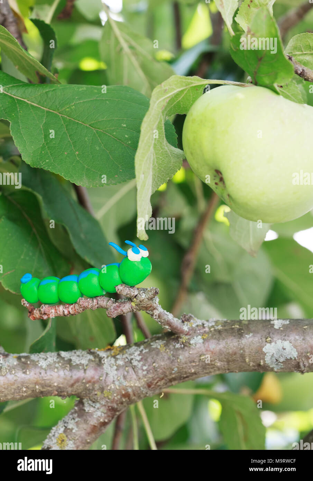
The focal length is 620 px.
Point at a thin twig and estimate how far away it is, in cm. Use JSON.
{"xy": [113, 307], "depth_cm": 26.3}
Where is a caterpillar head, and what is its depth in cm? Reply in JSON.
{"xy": [134, 263], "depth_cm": 25.8}
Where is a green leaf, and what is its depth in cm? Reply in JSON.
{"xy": [156, 141], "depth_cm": 26.8}
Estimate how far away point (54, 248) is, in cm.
36.1
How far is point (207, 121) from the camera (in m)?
0.25
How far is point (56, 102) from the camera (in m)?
0.30
